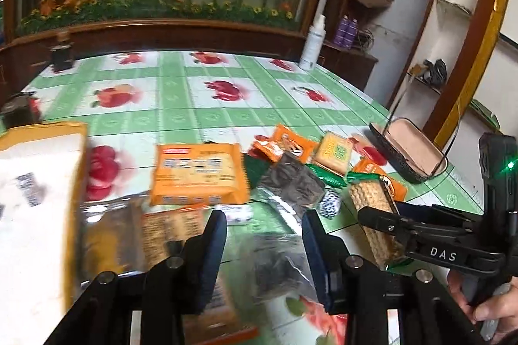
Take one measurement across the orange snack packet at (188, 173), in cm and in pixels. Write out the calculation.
Actual size ~ 9.3 cm
Opposite edges: (153, 174), (245, 173)
Size in pixels = sqrt((245 - 153)**2 + (174 - 173)**2) = 92 px
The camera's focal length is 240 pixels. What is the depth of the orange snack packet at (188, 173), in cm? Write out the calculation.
Distance from the camera = focal length * actual size / size in pixels = 240 * 9.3 / 92 = 24.3 cm
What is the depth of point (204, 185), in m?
0.218
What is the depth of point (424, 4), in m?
1.090
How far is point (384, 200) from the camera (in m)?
0.221
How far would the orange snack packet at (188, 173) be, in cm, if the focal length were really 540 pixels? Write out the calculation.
Distance from the camera = focal length * actual size / size in pixels = 540 * 9.3 / 92 = 54.6 cm
